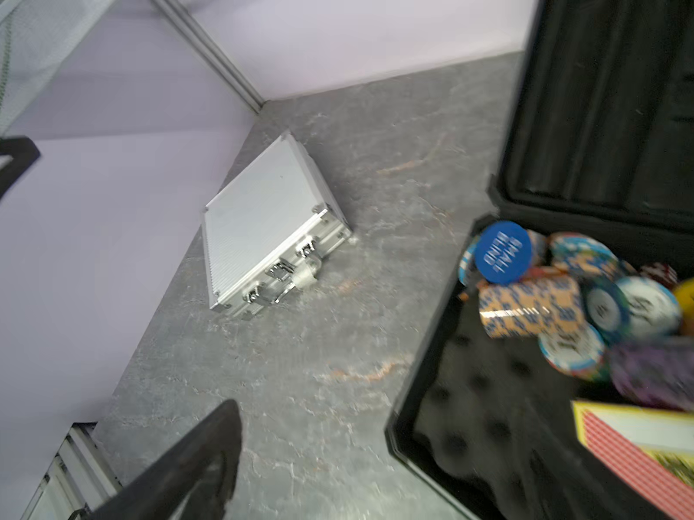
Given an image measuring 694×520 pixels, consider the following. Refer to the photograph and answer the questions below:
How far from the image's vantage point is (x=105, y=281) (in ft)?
1.96

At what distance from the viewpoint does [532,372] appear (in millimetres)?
217

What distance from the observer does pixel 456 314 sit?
0.27 m

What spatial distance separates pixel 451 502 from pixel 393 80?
0.54 m

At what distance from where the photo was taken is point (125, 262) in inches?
24.17

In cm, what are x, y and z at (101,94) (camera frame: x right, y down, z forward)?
(-43.8, -27.8, 56.2)

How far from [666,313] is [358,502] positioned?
287 millimetres

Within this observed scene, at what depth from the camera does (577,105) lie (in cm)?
21.9

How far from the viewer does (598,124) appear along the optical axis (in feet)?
0.71

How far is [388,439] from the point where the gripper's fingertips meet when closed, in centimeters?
17.9

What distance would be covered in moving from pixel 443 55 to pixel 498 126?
18.1cm

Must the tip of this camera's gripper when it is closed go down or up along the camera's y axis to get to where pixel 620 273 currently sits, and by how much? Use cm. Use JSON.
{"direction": "up", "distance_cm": 3.9}

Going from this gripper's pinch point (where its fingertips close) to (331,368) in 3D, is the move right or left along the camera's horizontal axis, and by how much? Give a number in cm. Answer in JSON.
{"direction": "left", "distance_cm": 2.6}

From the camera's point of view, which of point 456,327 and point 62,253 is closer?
point 456,327

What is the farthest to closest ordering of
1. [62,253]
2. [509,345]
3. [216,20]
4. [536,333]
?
1. [216,20]
2. [62,253]
3. [509,345]
4. [536,333]

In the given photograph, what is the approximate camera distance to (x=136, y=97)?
0.60 m

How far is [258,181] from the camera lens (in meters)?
0.48

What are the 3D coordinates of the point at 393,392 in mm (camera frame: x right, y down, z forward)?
(50, 128, 302)

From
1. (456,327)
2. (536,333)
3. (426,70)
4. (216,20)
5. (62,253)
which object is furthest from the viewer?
(216,20)

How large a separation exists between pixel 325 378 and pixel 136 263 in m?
0.50

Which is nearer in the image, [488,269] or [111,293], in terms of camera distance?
[488,269]

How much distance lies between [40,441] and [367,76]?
0.85m

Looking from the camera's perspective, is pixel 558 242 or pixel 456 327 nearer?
pixel 558 242

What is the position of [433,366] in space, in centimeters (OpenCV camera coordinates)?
(8.1, 9.1, 26.2)

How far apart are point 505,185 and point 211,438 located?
0.28 metres

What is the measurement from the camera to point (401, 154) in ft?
1.39

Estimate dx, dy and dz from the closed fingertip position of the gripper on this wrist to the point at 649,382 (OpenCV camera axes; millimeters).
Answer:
(169, 20, 61)
